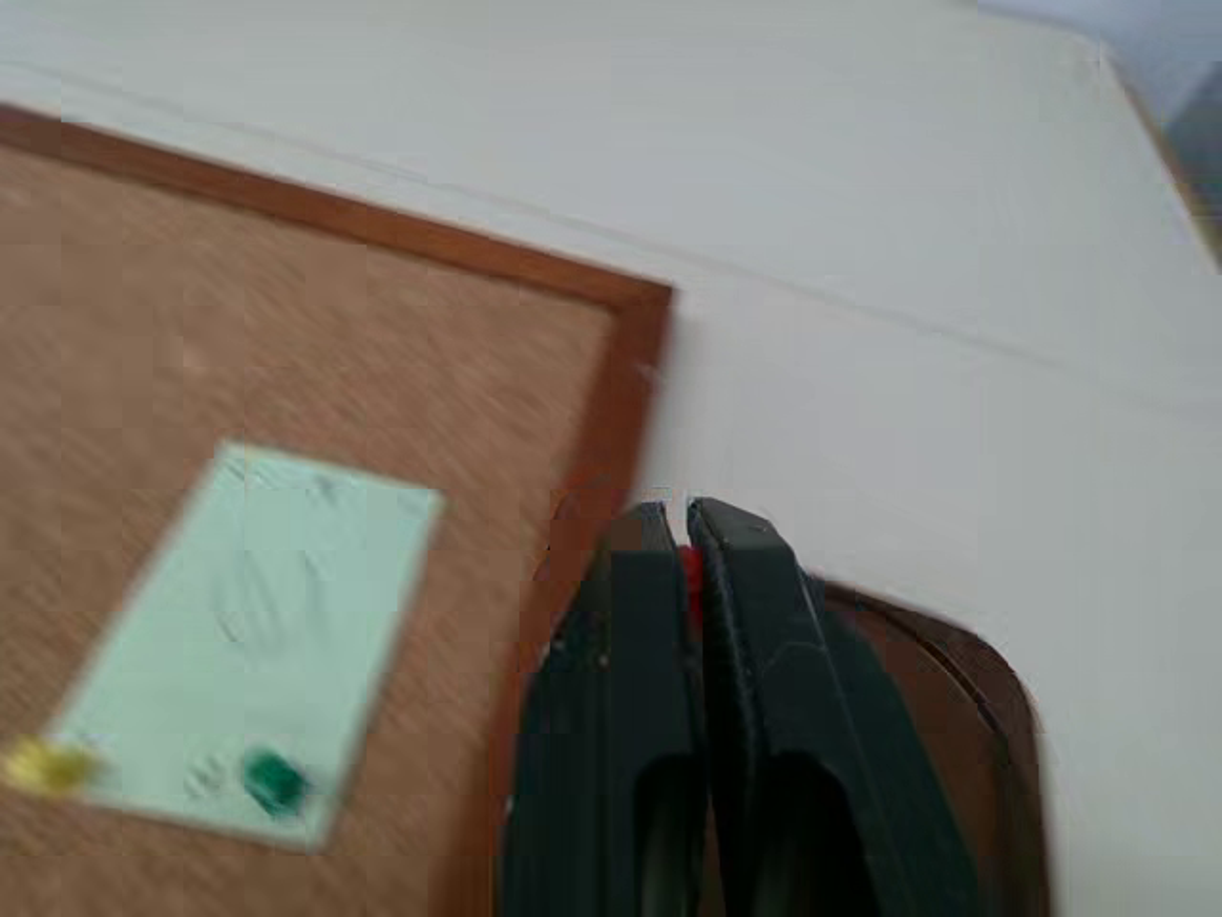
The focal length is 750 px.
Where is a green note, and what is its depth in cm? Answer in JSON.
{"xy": [249, 648], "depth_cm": 14.4}
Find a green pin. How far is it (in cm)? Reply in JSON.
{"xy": [273, 782], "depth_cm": 12.9}
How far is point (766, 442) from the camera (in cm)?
21.9
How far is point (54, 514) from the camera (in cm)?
15.4
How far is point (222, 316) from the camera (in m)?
0.198
